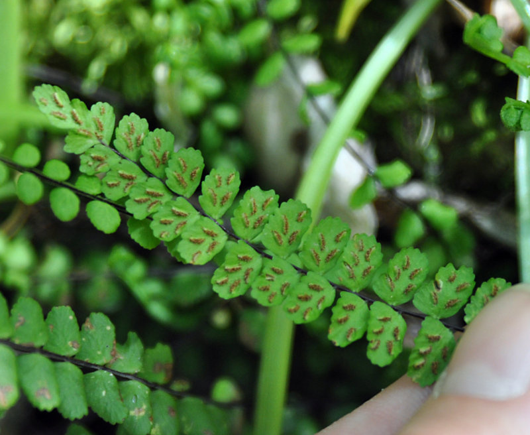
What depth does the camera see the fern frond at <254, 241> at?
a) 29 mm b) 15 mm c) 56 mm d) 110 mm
d)
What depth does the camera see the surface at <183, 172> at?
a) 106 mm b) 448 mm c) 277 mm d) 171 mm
a)
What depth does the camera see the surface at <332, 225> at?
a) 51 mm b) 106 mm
b)
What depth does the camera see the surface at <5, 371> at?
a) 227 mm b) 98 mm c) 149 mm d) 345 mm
b)
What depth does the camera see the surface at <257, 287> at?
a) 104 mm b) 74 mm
a)
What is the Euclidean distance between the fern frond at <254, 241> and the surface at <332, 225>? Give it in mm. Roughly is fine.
12 mm.
